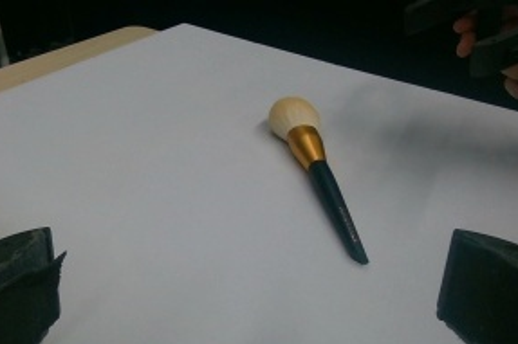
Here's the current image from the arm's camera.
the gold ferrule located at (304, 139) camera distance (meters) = 0.329
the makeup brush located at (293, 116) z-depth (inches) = 13.6
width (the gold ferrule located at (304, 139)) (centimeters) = 2.6
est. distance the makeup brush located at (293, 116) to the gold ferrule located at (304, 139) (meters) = 0.029
